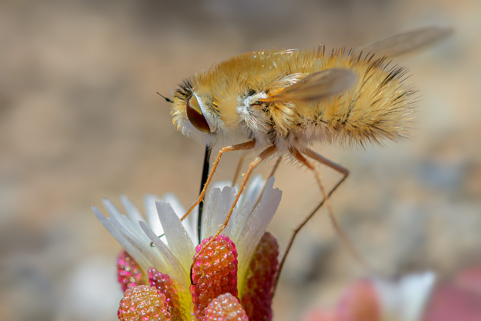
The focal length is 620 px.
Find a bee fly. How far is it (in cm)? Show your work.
Position in the image: (298, 106)
Endpoints: (177, 129), (449, 32)
Apparent size = √((449 − 177)² + (129 − 32)²) = 289 px
Physical size ≈ 1.2 cm
Distance = focal length × physical size / apparent size = 620 × 1.2 / 289 = 2.6 cm
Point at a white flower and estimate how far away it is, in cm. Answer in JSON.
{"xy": [185, 230], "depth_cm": 2.7}
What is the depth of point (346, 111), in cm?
2.5
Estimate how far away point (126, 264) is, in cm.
2.7
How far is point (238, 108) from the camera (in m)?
0.026
